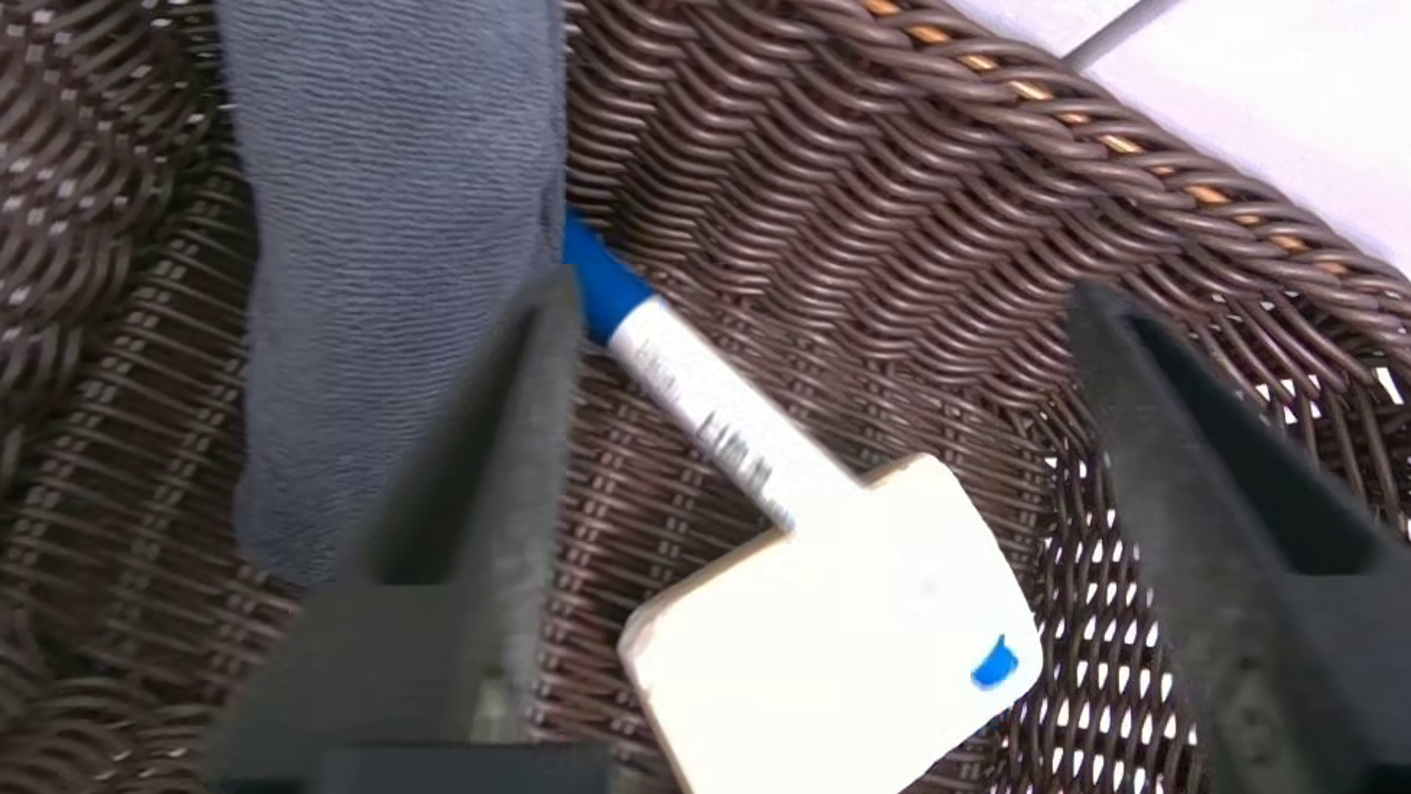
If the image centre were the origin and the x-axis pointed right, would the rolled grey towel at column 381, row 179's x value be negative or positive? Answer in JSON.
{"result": "negative"}
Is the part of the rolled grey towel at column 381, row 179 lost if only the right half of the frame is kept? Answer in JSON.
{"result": "yes"}
